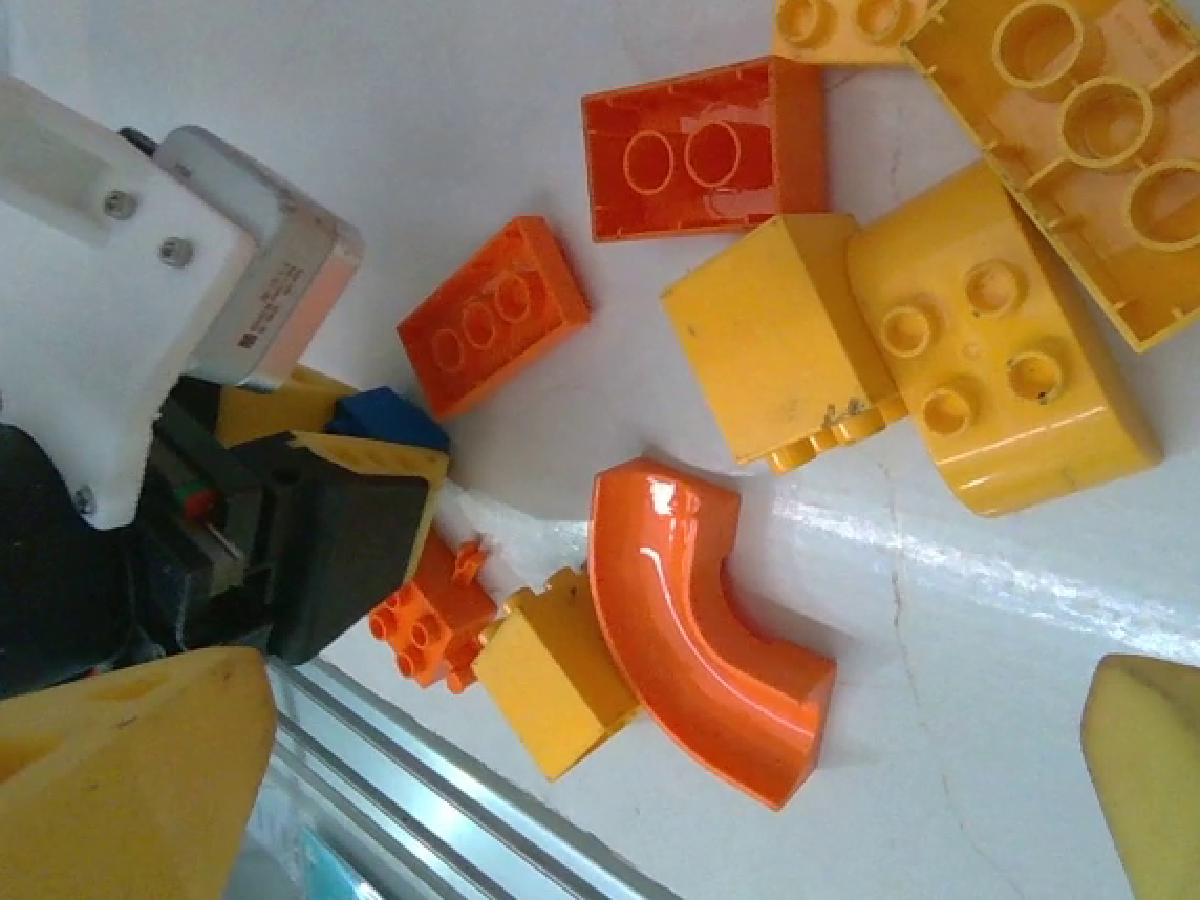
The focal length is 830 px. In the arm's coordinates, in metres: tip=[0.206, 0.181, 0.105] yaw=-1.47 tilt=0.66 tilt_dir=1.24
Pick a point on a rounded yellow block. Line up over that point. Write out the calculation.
Rounded yellow block: pixel (997, 366)
Where the gripper would land: (944, 484)
Offset right in the image ~ 0.014 m
Offset up in the image ~ 0.029 m
Image right, in the arm's axes = (cos(yaw), sin(yaw)) = (cos(-1.47), sin(-1.47)) = (0.101, -0.995)
Image up, in the arm's axes = (-sin(yaw), cos(yaw)) = (0.995, 0.101)
Move = offset right * image right + offset up * image up = 0.014 * (0.101, -0.995) + 0.029 * (0.995, 0.101) = (0.030, -0.011) m
New position = tip + move = (0.206, 0.181) + (0.030, -0.011) = (0.236, 0.170) m
Length of the move = sqrt(0.030**2 + (-0.011)**2) = 0.032 m
Lined up before the move (within 0.02 m)? 0.032 >= 0.02, so no
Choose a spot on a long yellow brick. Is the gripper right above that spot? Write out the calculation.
Long yellow brick: pixel (1123, 145)
Where the gripper would land: (944, 484)
Offset right in the image ~ 0.029 m
Offset up in the image ~ 0.063 m
Image right, in the arm's axes = (cos(yaw), sin(yaw)) = (cos(-1.47), sin(-1.47)) = (0.101, -0.995)
Image up, in the arm's axes = (-sin(yaw), cos(yaw)) = (0.995, 0.101)
Move = offset right * image right + offset up * image up = 0.029 * (0.101, -0.995) + 0.063 * (0.995, 0.101) = (0.066, -0.022) m
New position = tip + move = (0.206, 0.181) + (0.066, -0.022) = (0.272, 0.159) m
Length of the move = sqrt(0.066**2 + (-0.022)**2) = 0.070 m
Lined up (within 0.02 m)? 0.070 >= 0.02, so no
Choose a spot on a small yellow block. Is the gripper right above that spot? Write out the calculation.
Small yellow block: pixel (550, 680)
Where the gripper would land: (944, 484)
Offset right in the image ~ -0.086 m
Offset up in the image ~ -0.062 m
Image right, in the arm's axes = (cos(yaw), sin(yaw)) = (cos(-1.47), sin(-1.47)) = (0.101, -0.995)
Image up, in the arm's axes = (-sin(yaw), cos(yaw)) = (0.995, 0.101)
Move = offset right * image right + offset up * image up = -0.086 * (0.101, -0.995) + (-0.062) * (0.995, 0.101) = (-0.070, 0.079) m
New position = tip + move = (0.206, 0.181) + (-0.070, 0.079) = (0.136, 0.260) m
Length of the move = sqrt((-0.070)**2 + 0.079**2) = 0.106 m
Lined up (within 0.02 m)? 0.106 >= 0.02, so no
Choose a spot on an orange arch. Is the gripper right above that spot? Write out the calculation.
Orange arch: pixel (693, 617)
Where the gripper would land: (944, 484)
Offset right in the image ~ -0.050 m
Offset up in the image ~ -0.038 m
Image right, in the arm's axes = (cos(yaw), sin(yaw)) = (cos(-1.47), sin(-1.47)) = (0.101, -0.995)
Image up, in the arm's axes = (-sin(yaw), cos(yaw)) = (0.995, 0.101)
Move = offset right * image right + offset up * image up = -0.050 * (0.101, -0.995) + (-0.038) * (0.995, 0.101) = (-0.043, 0.046) m
New position = tip + move = (0.206, 0.181) + (-0.043, 0.046) = (0.163, 0.227) m
Length of the move = sqrt((-0.043)**2 + 0.046**2) = 0.063 m
Lined up (within 0.02 m)? 0.063 >= 0.02, so no
